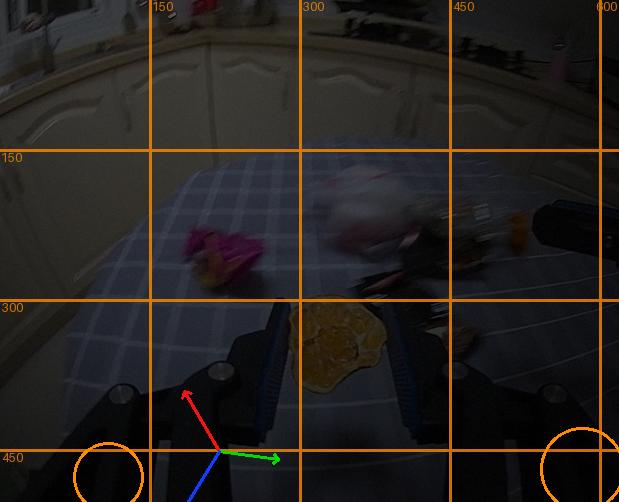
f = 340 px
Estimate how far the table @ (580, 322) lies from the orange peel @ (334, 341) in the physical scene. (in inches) Approximately 9.5in.
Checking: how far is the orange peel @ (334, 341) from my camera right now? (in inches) Approximately 4.4in.
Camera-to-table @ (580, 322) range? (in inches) Approximately 8.3in.
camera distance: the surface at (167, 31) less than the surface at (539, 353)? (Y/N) N.
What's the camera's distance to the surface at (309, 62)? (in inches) Approximately 37.6in.
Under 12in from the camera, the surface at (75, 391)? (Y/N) Y.
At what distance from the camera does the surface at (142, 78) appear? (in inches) Approximately 36.5in.
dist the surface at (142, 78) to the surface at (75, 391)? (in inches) Approximately 42.9in.
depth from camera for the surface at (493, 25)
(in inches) Approximately 38.8in.
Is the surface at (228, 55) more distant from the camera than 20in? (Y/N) Y.
